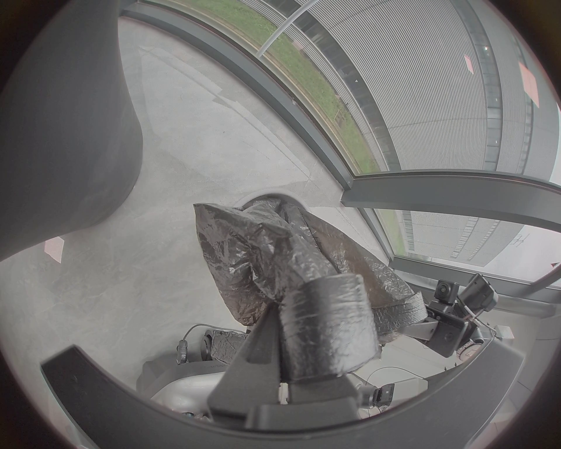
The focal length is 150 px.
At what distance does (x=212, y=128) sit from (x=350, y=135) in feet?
1.750

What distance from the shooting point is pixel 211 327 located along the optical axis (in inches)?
17.56

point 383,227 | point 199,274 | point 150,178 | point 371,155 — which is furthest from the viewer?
point 383,227

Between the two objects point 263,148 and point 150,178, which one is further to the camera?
point 263,148

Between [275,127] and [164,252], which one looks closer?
[164,252]

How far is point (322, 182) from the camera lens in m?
0.691

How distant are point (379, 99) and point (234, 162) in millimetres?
523

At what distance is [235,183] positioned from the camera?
452mm

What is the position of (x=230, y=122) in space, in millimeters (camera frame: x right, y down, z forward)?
(-158, -327, 411)

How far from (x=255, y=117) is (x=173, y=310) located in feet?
2.267

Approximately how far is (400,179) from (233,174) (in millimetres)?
714

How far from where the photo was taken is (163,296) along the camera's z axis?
13.89 inches

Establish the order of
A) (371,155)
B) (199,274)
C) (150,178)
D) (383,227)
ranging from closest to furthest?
1. (150,178)
2. (199,274)
3. (371,155)
4. (383,227)

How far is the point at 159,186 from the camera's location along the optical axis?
325 mm

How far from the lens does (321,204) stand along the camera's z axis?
0.702 metres

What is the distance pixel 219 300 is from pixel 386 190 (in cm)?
82.7

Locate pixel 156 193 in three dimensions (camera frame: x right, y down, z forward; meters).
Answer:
(-0.322, -0.082, 0.324)

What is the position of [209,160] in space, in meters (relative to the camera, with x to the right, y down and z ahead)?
(-0.204, -0.188, 0.395)

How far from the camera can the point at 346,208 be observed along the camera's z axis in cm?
83.7

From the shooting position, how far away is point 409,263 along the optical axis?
4.766ft

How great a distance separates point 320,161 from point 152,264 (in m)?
0.757

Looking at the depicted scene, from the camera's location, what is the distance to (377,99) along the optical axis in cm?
35.5

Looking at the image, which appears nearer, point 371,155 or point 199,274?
point 199,274
